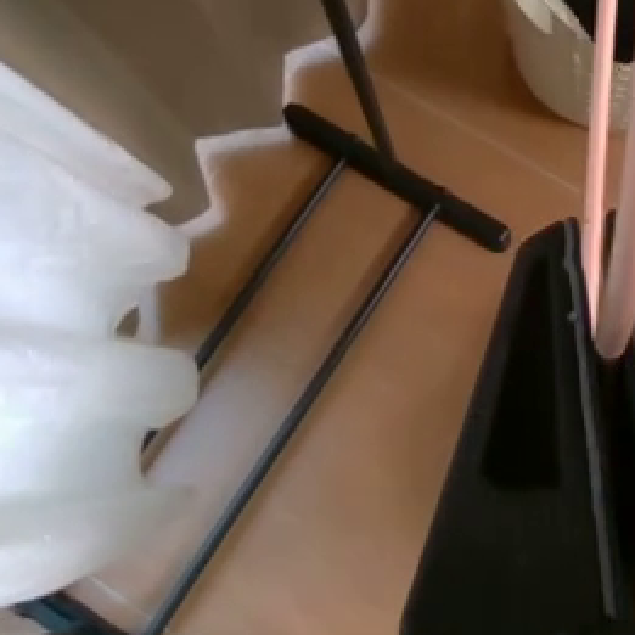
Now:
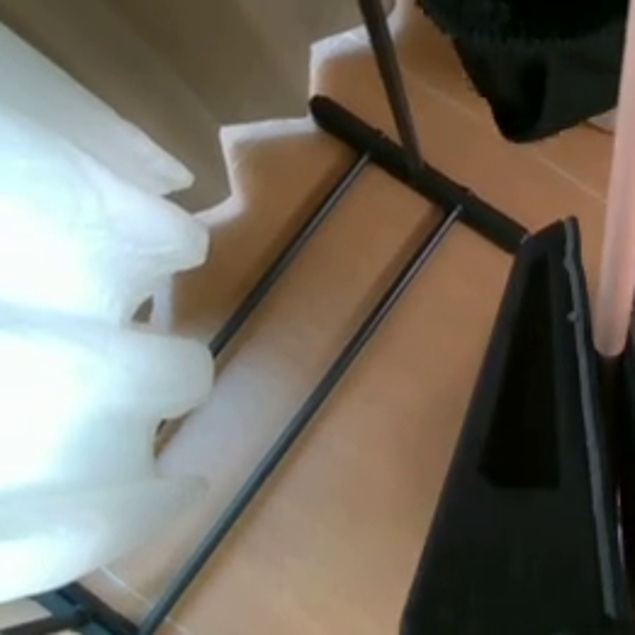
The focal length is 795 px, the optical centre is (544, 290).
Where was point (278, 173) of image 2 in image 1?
[255, 182]
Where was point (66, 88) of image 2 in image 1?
[37, 104]
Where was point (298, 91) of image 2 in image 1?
[271, 101]
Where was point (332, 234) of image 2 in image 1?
[312, 241]
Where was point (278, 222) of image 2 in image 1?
[258, 232]
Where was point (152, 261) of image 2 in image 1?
[133, 272]
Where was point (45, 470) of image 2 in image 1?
[33, 478]
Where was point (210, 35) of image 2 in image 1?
[179, 48]
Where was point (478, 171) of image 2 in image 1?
[451, 170]
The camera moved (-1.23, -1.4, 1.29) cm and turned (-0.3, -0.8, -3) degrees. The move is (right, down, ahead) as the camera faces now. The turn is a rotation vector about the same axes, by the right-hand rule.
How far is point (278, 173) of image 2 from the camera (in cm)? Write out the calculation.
Same point in image 1: (255, 182)
Lens distortion: small
With the camera's turn undone = (255, 182) rotated by (0.3, 0.8, 3) degrees = (273, 164)
Shift in y = 164 − 173 = -9 px, too small to triangulate
Estimated depth ≈ 119.8 cm
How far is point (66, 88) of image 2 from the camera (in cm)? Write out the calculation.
Same point in image 1: (37, 104)
Lens distortion: too large to triangulate
Estimated depth ≈ 61.9 cm
